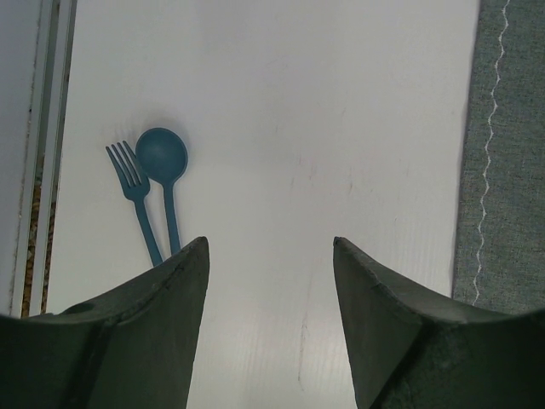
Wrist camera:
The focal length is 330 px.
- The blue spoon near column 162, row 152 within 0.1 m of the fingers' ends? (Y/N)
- N
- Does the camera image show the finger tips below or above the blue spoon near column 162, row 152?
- below
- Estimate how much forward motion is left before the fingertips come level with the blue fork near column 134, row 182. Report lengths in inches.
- 4.4 in
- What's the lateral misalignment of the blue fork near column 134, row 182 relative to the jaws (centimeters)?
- left by 11.4 cm
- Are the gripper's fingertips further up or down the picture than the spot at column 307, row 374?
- up
